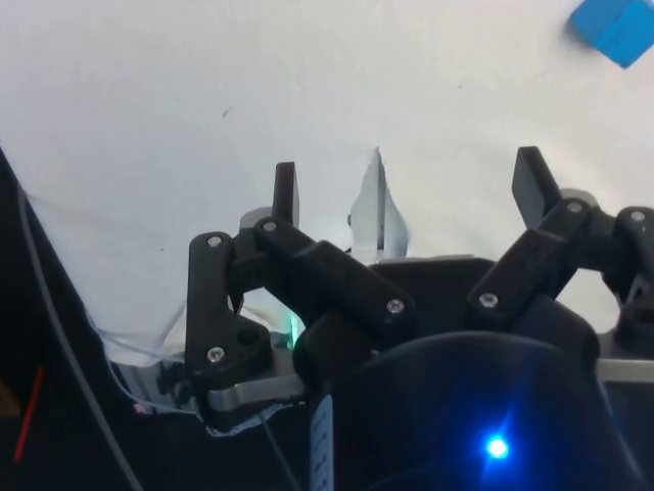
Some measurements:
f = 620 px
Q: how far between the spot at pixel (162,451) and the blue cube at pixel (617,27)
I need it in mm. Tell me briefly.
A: That's roughly 876 millimetres.
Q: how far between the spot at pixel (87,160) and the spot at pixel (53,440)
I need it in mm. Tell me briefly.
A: That's roughly 621 millimetres.
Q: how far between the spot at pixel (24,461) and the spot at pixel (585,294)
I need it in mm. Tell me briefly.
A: That's roughly 912 millimetres.
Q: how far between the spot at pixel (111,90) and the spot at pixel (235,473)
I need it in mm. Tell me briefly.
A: That's roughly 661 millimetres.
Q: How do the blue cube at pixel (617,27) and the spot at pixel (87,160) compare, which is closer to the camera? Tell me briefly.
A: Going with the blue cube at pixel (617,27).
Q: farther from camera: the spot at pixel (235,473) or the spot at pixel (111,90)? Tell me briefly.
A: The spot at pixel (235,473) is further.
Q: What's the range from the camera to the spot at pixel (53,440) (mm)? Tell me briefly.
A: The depth is 1052 millimetres.
